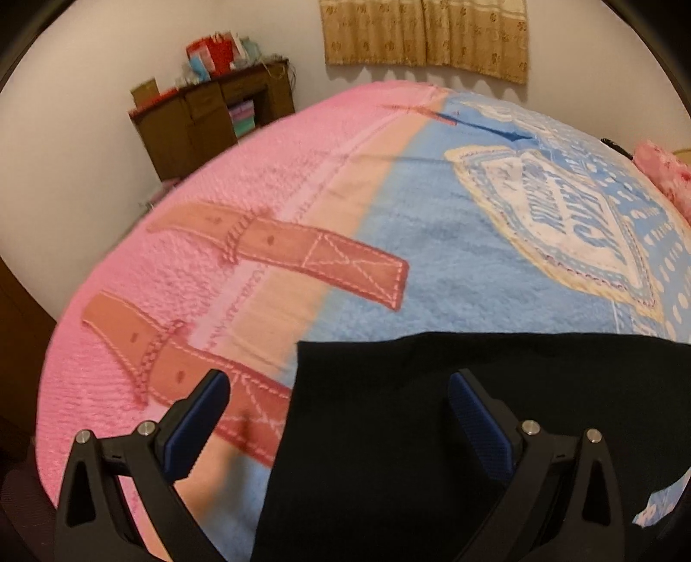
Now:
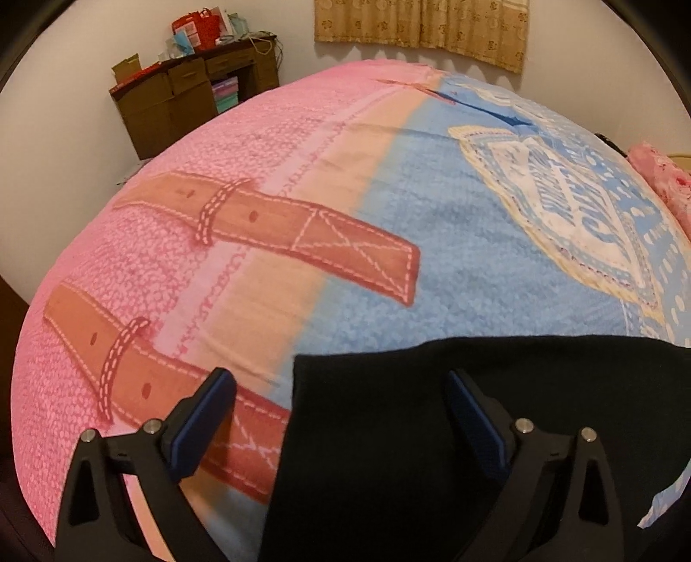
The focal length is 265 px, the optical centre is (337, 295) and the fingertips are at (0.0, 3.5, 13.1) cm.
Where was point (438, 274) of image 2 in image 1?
[423, 285]
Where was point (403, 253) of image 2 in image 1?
[393, 268]
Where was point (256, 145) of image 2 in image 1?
[272, 178]
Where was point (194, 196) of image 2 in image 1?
[221, 223]
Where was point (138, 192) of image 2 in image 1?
[171, 217]
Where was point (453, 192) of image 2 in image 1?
[442, 212]
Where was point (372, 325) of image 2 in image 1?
[365, 325]
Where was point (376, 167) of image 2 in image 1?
[374, 194]
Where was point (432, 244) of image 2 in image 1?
[420, 259]
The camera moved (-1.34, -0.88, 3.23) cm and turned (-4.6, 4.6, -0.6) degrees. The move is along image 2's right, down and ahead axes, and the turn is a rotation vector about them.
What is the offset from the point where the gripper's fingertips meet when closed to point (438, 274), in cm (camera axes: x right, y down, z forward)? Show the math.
Same point in image 1: (423, 285)
Lens distortion: small
Corrected for the turn = (423, 285) rotated by (4.6, -4.6, 0.6) degrees = (401, 265)
Disparity in x = 401 - 438 = -37 px
Pixels from centre = 401 - 337 = 64 px
Depth = (focal length × move right - pixels from centre × move ahead) / disparity = (265 × (-1.34) - 64 × 3.23) / (-37) = (-355.1 - 206.72) / (-37) = -561.82 / (-37) = 15.2 cm
Right of the camera ≈ 6.1 cm
Down from the camera ≈ -1.3 cm
From the fingertips = (right, down, depth) - fingertips = (6.1, -1.3, 15.2) - (0.0, 3.5, 13.1) = (6.1, -4.8, 2.1) cm
Between the fingers? no
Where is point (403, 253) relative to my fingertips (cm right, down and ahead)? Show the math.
Same point in image 1: (393, 268)
Lens distortion: small
Corrected for the turn = (393, 268) rotated by (4.6, -4.6, 0.6) degrees = (372, 247)
Disparity in x = 372 - 403 = -31 px
Pixels from centre = 372 - 337 = 35 px
Depth = (focal length × move right - pixels from centre × move ahead) / disparity = (265 × (-1.34) - 35 × 3.23) / (-31) = (-355.1 - 113.05) / (-31) = -468.15 / (-31) = 15.1 cm
Right of the camera = (x - centre x) × depth / focal length = (403 - 337) × 15.1 / 265 = 3.8 cm
Down from the camera = (y - centre y) × depth / focal length = (253 - 295) × 15.1 / 265 = -2.4 cm
From the fingertips = (right, down, depth) - fingertips = (3.8, -2.4, 15.1) - (0.0, 3.5, 13.1) = (3.8, -5.9, 2.0) cm
Between the fingers? no
